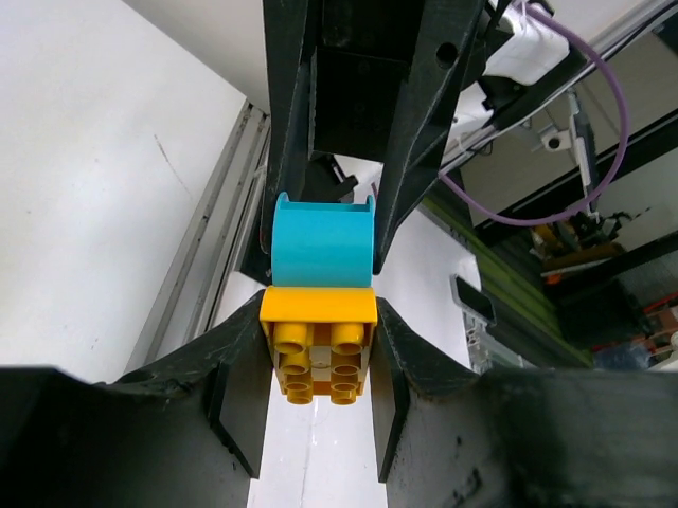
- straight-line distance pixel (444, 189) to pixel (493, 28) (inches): 141
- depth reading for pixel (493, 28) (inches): 11
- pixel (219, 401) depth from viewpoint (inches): 3
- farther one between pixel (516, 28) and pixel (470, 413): pixel (516, 28)
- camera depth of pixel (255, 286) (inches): 20
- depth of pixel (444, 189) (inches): 147
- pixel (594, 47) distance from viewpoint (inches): 25
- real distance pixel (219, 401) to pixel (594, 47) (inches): 30
